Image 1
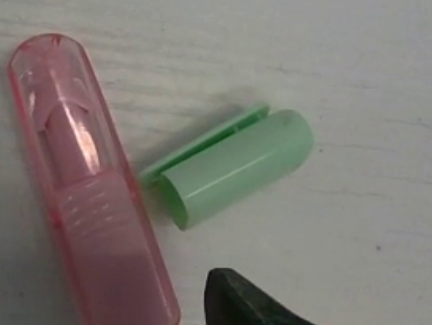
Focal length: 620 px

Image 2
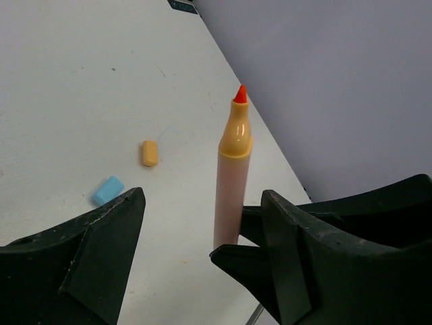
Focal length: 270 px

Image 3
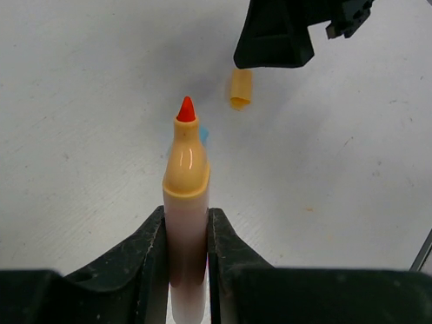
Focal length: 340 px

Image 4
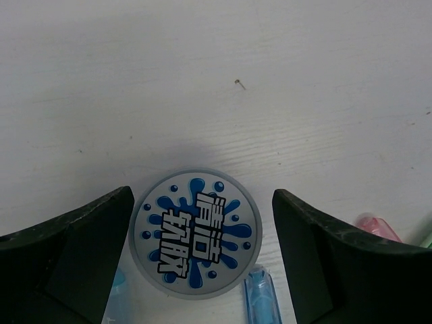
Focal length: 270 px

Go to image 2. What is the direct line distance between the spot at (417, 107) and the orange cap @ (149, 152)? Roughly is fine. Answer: 60 cm.
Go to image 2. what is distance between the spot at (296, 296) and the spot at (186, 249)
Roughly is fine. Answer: 34 cm.
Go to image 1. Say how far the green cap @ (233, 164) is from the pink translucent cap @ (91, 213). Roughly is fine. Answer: 4 cm.
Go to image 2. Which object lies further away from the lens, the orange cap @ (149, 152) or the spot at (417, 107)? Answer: The spot at (417, 107).
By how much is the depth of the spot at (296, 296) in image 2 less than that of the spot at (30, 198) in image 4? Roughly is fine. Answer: 10 cm.
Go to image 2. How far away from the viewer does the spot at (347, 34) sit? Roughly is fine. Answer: 62 cm.
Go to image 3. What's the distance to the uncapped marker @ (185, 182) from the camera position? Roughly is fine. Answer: 10 cm.
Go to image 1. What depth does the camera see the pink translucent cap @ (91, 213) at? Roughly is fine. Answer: 15 cm.
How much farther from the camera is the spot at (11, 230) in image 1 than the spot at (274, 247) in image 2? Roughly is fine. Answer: 4 cm.
